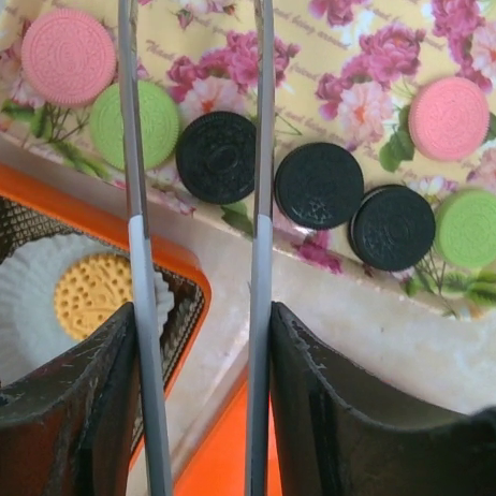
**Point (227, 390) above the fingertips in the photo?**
No.

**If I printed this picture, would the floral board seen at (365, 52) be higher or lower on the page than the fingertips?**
In the picture, the floral board seen at (365, 52) appears higher than the fingertips.

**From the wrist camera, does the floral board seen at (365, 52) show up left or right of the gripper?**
Right, no doubt.

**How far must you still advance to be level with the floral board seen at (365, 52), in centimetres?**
About 15.5 centimetres.

